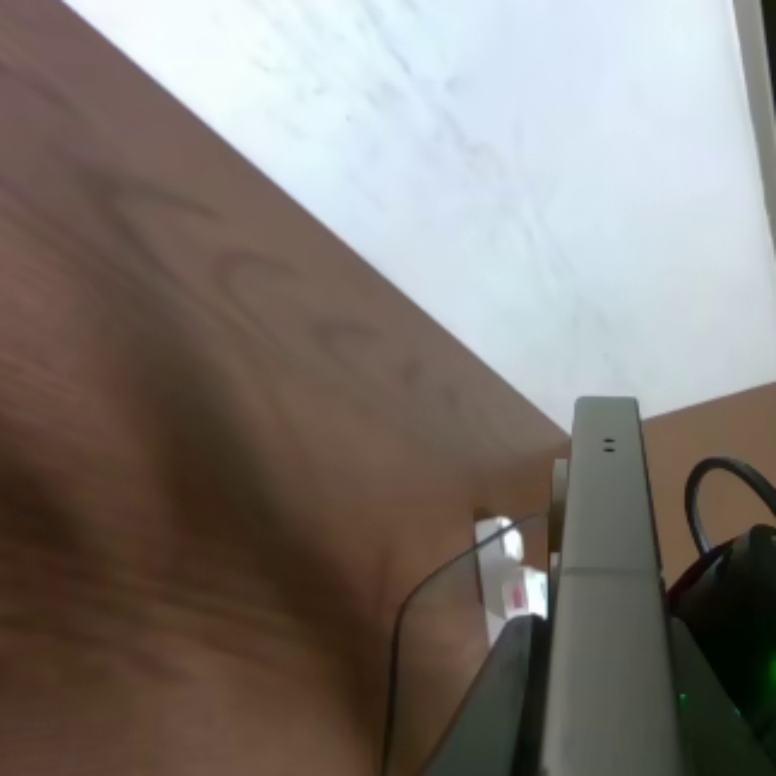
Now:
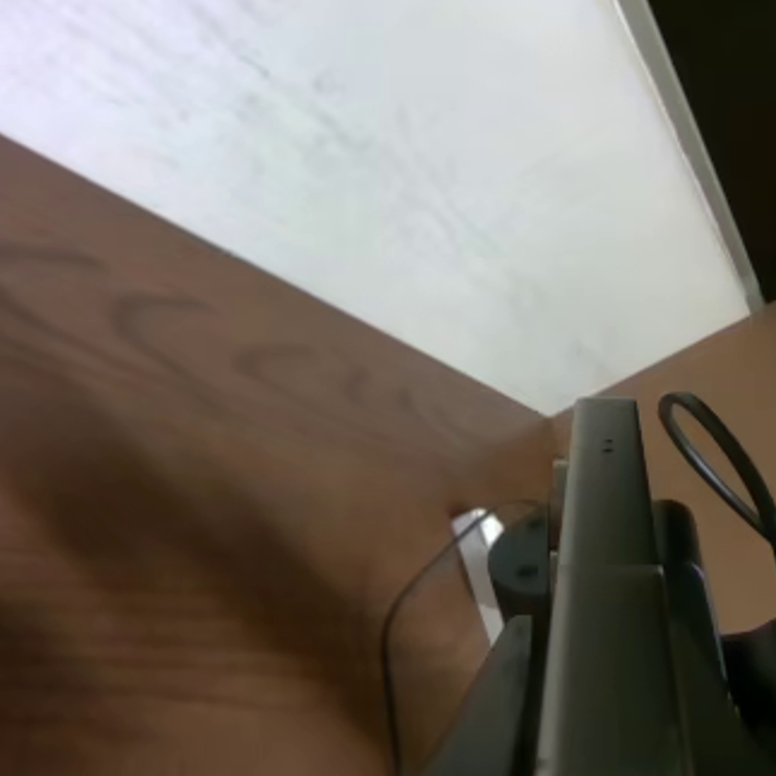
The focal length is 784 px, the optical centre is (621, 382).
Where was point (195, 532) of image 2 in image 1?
[254, 488]
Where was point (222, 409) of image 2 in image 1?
[294, 374]
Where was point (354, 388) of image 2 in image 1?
[409, 376]
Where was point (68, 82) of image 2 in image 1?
[226, 42]
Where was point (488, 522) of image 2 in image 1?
[510, 534]
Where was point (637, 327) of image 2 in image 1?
[681, 369]
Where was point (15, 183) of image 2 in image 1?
[156, 126]
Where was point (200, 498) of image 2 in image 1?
[263, 456]
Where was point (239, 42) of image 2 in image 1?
[390, 33]
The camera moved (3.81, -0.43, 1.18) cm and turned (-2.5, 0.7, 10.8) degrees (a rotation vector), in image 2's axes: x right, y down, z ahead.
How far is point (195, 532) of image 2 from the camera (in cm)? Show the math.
In image 1: (254, 488)
Lens distortion: small
Without the rotation = (254, 488) rotated by (2.5, -0.7, -10.8) degrees = (268, 522)
Shift in x = 268 - 195 = 73 px
Pixels from centre = 268 - 621 = -353 px
Depth = (focal length · move right - pixels from centre · move ahead) / shift = (784 · 3.81 - (-353) · 1.18) / 73 = (2987.04 - (-416.54)) / 73 = 3403.58 / 73 = 46.6 cm
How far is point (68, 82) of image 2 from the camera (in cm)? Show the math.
In image 1: (226, 42)
Lens distortion: too large to triangulate
Depth by eye ≈ 44.5 cm
